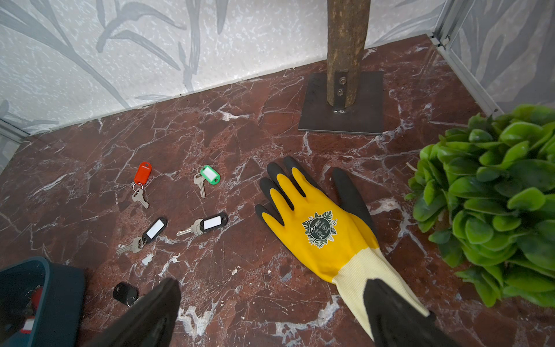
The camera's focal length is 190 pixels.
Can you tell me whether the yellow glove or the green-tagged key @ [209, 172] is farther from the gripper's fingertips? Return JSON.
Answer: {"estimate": "green-tagged key"}
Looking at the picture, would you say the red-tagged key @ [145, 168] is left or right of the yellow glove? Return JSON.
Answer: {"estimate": "left"}
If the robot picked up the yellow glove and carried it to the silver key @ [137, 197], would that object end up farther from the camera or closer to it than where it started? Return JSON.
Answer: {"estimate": "farther"}
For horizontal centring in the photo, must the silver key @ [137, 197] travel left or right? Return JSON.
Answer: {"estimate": "right"}
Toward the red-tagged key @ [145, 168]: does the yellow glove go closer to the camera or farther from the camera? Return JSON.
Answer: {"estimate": "farther"}
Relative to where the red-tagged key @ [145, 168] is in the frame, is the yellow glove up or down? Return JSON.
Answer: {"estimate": "down"}
